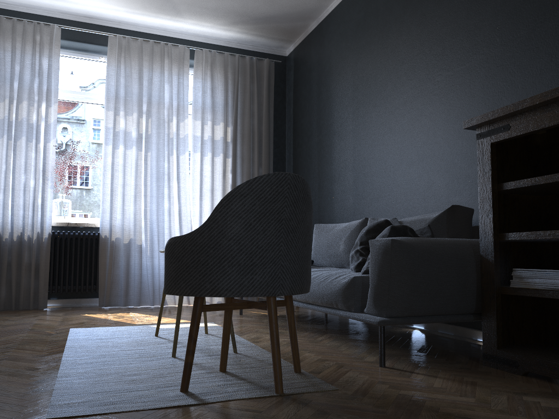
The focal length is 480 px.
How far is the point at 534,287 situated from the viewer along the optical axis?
80.6 inches

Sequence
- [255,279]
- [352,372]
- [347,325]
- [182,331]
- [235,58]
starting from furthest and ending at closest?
[235,58], [347,325], [182,331], [352,372], [255,279]

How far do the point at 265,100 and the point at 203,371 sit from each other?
13.0 feet

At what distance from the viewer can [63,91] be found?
5117mm

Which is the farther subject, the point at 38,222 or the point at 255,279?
the point at 38,222

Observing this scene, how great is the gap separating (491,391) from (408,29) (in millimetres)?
2733

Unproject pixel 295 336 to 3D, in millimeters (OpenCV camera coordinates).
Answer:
(67, 512, 2080)

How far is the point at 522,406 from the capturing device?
5.35ft

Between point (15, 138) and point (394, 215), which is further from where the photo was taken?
point (15, 138)

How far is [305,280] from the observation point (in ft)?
6.28

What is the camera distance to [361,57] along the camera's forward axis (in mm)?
4234

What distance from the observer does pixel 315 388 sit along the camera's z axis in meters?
1.83

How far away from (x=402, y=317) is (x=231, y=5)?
12.4ft

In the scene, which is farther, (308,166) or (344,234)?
(308,166)

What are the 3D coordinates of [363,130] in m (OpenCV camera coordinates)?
(0.72, -0.75, 4.16)

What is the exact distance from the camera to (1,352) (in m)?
2.50

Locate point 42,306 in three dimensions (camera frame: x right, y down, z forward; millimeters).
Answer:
(-2221, 837, 4542)

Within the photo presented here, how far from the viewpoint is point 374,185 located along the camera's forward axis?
156 inches

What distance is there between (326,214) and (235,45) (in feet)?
7.81

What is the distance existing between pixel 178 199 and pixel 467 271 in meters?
3.38

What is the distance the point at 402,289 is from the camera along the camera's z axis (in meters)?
2.21

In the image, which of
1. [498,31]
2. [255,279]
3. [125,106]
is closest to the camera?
[255,279]

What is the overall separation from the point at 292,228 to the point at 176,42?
4.28 meters
